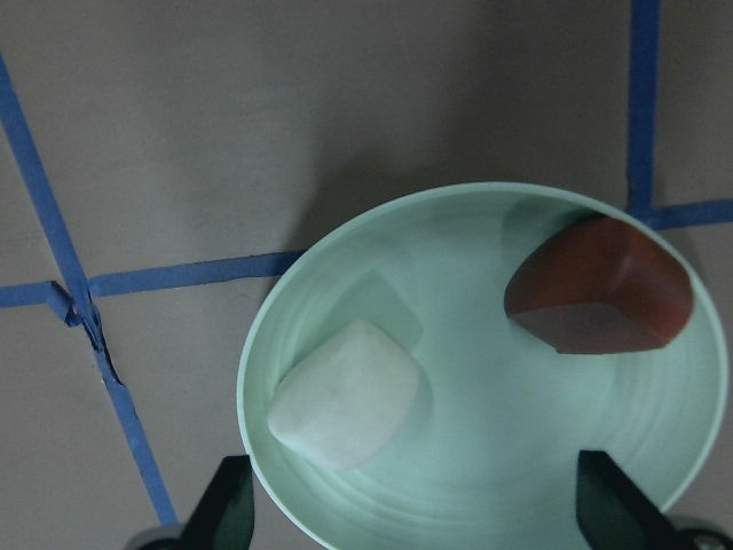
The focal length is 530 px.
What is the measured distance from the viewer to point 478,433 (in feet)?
0.82

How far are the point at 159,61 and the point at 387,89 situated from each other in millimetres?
84

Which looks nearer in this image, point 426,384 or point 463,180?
point 463,180

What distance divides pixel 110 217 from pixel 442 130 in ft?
0.46

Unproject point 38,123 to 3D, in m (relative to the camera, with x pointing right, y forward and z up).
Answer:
(-0.128, 0.205, 0.060)

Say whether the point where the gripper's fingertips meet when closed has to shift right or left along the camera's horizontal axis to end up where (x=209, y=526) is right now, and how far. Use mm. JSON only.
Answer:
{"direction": "left", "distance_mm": 46}

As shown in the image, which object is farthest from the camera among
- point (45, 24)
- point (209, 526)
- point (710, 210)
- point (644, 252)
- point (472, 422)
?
point (472, 422)

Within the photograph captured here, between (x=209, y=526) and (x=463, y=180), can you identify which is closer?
(x=209, y=526)

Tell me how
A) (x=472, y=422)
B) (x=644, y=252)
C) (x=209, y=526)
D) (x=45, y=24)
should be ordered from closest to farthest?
(x=209, y=526) < (x=644, y=252) < (x=45, y=24) < (x=472, y=422)

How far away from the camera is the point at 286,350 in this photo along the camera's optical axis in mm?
224

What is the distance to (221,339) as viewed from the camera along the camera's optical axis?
0.786 feet

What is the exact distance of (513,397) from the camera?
0.792 feet

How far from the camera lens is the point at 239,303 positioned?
23.2 cm

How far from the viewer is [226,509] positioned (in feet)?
0.39

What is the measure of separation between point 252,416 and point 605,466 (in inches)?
5.50

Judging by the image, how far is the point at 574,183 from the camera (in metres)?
0.21

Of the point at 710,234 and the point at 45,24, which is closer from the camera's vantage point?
the point at 45,24

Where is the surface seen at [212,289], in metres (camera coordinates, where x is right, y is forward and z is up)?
(-0.068, 0.230, -0.005)

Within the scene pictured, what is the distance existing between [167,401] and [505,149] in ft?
0.62

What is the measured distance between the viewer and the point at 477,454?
255mm

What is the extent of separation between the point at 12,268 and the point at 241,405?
0.12 meters

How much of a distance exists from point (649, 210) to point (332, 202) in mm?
127

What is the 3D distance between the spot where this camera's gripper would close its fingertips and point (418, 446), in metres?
0.10

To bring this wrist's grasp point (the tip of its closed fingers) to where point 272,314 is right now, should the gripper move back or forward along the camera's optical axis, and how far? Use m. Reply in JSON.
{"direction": "forward", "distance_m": 0.044}

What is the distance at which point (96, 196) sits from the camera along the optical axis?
0.706ft

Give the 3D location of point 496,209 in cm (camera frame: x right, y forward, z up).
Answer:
(4.7, 19.8, 2.5)

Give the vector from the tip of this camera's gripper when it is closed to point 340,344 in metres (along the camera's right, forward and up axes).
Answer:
(-0.024, 0.051, 0.031)
